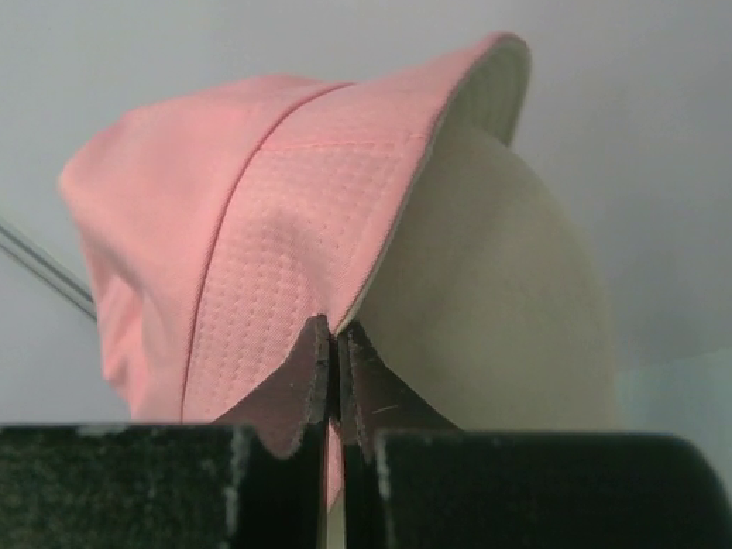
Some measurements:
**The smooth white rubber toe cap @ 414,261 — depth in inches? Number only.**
Not in the image.

